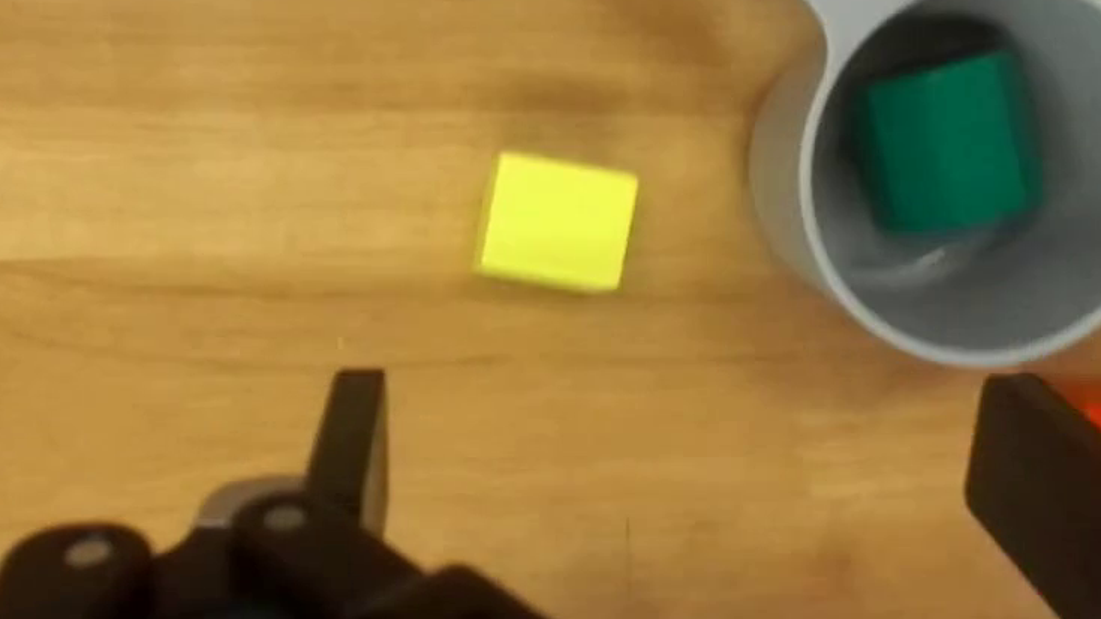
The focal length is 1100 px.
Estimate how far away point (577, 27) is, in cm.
28.2
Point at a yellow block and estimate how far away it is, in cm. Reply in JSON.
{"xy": [557, 221], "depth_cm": 26.0}
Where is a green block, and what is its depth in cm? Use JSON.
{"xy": [950, 143], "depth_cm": 25.2}
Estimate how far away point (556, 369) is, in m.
0.295
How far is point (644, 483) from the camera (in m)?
0.301
